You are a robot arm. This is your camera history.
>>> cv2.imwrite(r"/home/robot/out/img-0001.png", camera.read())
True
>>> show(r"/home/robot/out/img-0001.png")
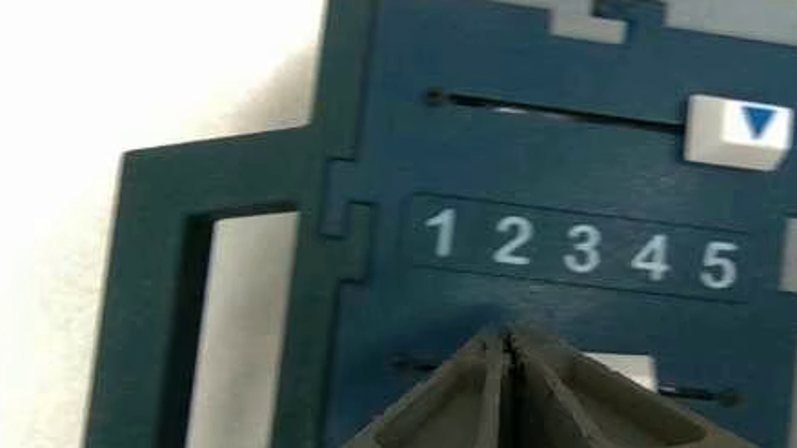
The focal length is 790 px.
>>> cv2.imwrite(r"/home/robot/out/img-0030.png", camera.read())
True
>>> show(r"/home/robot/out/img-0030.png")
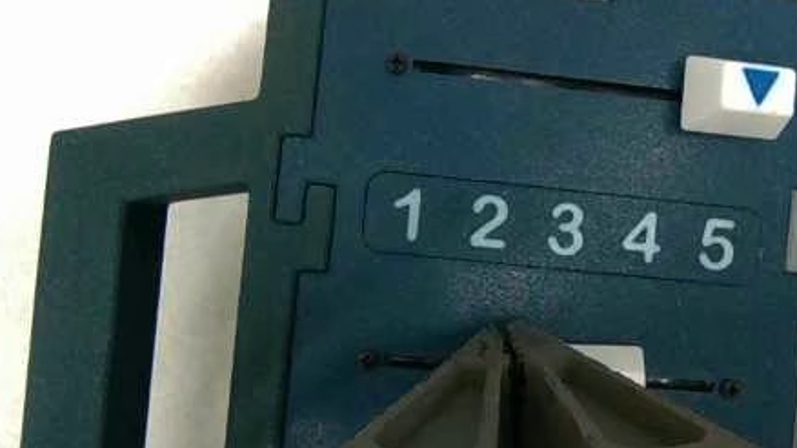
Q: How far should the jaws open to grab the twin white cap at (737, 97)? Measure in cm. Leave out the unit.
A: 1.9
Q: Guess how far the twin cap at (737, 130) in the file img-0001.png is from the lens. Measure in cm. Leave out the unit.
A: 15.4
